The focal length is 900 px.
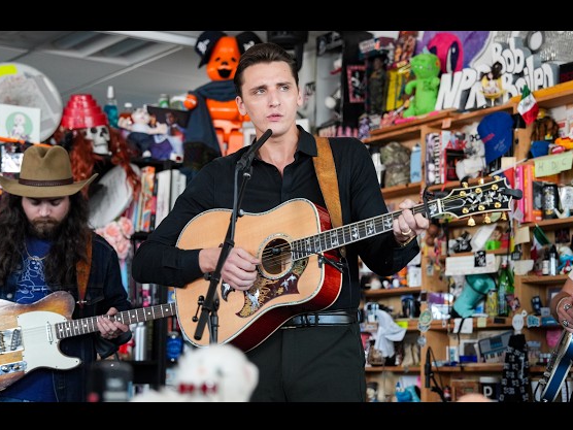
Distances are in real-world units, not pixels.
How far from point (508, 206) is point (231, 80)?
4.30 m

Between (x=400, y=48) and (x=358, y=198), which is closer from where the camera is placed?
(x=358, y=198)

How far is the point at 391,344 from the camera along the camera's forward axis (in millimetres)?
5874

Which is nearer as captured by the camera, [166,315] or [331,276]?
[331,276]

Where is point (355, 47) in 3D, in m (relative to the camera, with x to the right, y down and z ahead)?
(0.50, -1.22, 6.56)

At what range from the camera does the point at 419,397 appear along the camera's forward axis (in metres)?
5.67

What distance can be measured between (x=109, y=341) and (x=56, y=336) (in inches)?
9.4

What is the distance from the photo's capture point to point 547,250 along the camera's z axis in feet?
15.7

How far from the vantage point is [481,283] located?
17.3 ft

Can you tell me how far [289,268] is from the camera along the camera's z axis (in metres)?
2.53

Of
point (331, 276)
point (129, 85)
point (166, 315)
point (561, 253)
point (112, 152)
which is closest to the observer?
point (331, 276)

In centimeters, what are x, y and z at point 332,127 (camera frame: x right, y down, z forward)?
(33, -64, 653)

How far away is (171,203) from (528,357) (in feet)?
7.77

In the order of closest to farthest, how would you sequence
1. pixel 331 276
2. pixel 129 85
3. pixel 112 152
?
pixel 331 276 → pixel 112 152 → pixel 129 85

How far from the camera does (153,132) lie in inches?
231

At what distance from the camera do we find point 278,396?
2333mm

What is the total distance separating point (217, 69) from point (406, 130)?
60.2 inches

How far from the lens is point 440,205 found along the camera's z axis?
92.0 inches

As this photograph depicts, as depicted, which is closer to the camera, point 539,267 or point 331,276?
point 331,276

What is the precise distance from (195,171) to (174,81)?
8.58 ft

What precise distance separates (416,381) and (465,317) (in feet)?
2.33

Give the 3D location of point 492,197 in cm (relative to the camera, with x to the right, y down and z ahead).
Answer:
(53, -5, 231)

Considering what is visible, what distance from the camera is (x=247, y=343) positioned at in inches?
98.5
